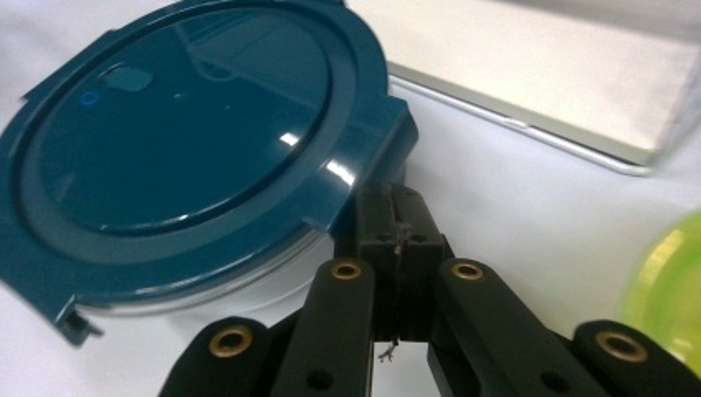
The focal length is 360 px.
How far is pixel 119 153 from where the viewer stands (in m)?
0.11

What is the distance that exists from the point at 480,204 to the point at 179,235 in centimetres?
12.6

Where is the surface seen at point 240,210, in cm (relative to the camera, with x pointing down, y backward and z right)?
(0.3, -9.4, -2.8)

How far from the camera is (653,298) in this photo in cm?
12.9

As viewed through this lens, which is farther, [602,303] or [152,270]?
[602,303]

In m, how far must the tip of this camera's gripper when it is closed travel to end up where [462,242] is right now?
0.06

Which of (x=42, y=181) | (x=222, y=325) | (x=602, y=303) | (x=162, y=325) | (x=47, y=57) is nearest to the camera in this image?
(x=222, y=325)

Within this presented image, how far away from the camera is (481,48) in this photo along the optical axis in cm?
19.7

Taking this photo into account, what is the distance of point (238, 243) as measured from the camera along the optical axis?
88mm

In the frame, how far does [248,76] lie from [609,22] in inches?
7.62

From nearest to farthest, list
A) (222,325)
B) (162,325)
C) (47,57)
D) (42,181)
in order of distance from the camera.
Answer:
(222,325) → (42,181) → (162,325) → (47,57)

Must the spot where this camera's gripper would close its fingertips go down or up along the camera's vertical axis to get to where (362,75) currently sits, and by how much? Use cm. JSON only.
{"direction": "up", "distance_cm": 4.9}

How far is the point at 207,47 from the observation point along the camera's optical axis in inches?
5.87

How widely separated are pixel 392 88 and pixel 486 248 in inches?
4.37

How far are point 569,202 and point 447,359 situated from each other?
11.9cm

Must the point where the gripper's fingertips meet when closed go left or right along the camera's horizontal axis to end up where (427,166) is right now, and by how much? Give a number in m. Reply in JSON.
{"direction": "right", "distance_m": 0.030}

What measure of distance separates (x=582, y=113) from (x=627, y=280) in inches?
2.97

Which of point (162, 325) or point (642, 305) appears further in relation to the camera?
point (162, 325)

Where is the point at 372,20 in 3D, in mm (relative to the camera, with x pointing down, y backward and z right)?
(-114, -227, 15)

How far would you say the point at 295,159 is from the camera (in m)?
0.10

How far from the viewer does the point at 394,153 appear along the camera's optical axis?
0.11m

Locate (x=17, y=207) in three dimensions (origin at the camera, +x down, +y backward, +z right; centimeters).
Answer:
(0.2, -10.5, -9.8)

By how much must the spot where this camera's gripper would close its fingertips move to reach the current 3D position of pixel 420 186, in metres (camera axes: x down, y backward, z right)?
(-0.015, -0.061, 0.026)

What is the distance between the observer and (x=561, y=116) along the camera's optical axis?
164 millimetres

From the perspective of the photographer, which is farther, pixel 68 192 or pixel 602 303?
pixel 602 303

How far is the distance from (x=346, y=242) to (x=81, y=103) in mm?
123

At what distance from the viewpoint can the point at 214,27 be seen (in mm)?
160
